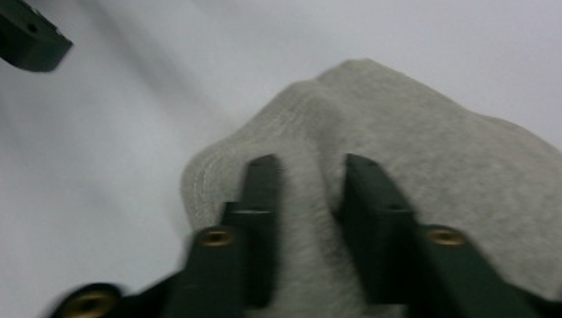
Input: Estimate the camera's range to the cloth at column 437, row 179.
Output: Maybe 16.9cm.
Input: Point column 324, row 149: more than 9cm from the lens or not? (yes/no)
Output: yes
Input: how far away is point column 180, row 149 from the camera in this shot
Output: 19.4cm, roughly.
